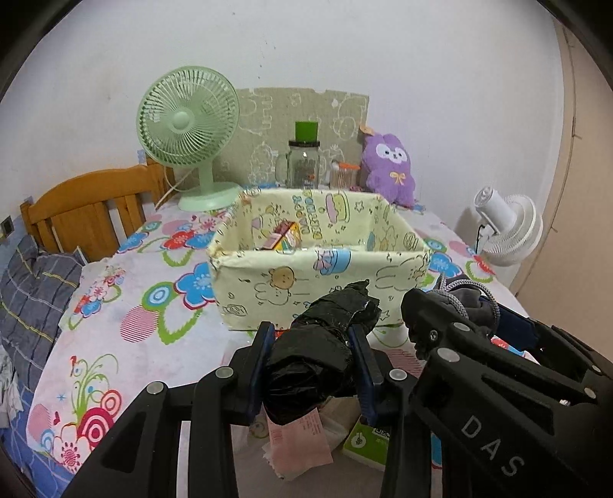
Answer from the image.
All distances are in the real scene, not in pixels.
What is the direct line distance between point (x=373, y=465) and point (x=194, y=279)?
Approx. 29.0 centimetres.
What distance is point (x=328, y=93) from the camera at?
Approx. 50.0 centimetres.
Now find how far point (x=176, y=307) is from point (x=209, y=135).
Approx. 31.3 centimetres.
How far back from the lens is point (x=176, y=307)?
Approx. 24.9 centimetres.
